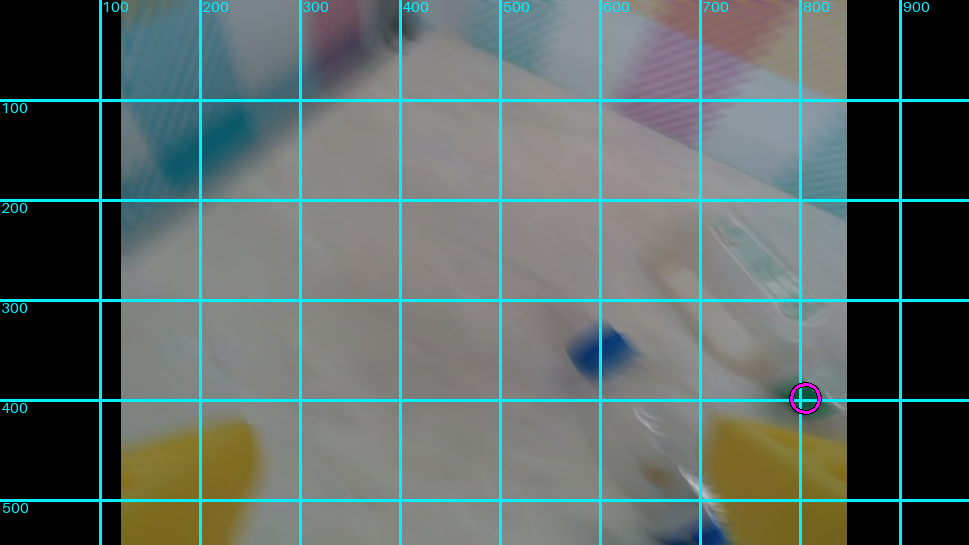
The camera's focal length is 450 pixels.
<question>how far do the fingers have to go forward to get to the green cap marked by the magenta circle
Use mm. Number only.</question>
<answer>130</answer>
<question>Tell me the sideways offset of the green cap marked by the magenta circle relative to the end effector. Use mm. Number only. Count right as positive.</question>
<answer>190</answer>
